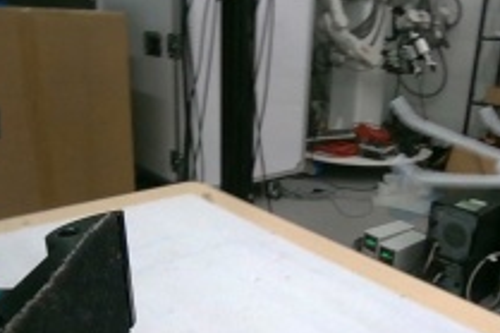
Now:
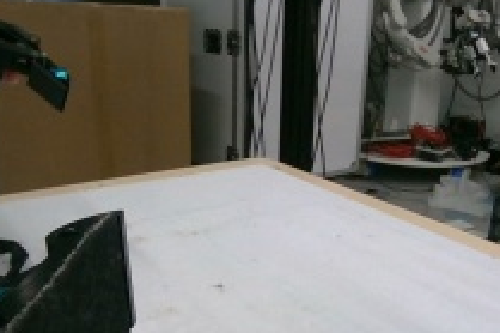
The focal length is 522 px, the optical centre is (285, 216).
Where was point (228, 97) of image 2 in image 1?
[170, 100]
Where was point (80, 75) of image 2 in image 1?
[12, 82]
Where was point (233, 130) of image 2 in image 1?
[176, 134]
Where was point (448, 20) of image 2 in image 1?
[389, 20]
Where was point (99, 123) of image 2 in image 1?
[34, 131]
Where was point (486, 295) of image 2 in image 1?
out of view
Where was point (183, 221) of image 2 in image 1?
hidden
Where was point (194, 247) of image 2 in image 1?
hidden
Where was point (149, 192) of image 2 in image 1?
hidden
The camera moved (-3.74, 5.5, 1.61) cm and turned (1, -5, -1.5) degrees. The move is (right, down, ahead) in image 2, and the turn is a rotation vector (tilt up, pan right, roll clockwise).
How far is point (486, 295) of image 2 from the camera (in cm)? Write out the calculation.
In image 1: out of view, so can't triangulate
Depth by eye ≈ 42.0 cm
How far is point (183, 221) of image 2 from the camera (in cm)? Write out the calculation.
In image 1: hidden, so can't triangulate
Depth by eye ≈ 55.3 cm
